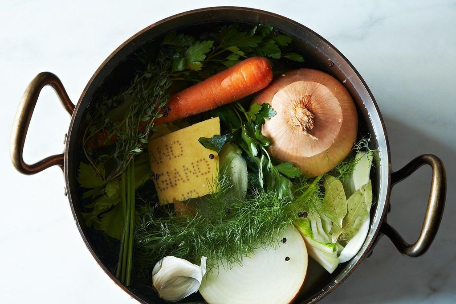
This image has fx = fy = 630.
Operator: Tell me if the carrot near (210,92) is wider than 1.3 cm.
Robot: Yes.
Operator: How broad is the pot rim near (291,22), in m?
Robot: 0.249 m.
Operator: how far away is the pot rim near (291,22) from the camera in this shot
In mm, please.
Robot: 496 mm.
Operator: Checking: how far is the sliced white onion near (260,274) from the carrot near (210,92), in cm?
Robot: 15.9 cm.
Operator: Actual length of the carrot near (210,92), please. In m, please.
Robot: 0.170 m.
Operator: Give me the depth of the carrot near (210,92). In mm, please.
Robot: 535 mm.
